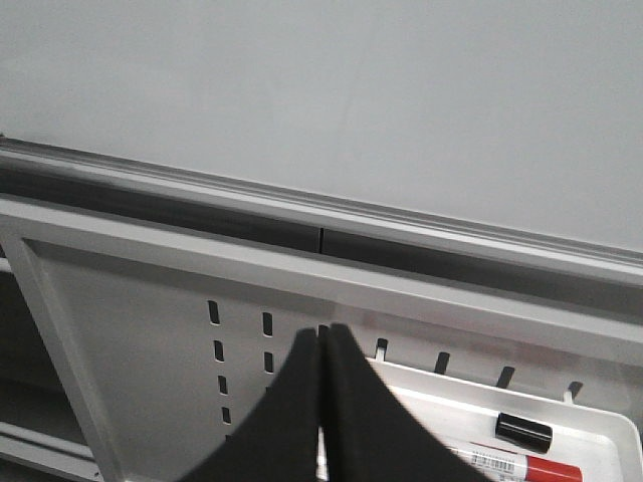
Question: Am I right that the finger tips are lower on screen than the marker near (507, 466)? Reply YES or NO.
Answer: NO

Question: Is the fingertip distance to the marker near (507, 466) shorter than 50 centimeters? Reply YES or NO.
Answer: YES

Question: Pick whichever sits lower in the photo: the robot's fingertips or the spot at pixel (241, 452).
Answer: the spot at pixel (241, 452)

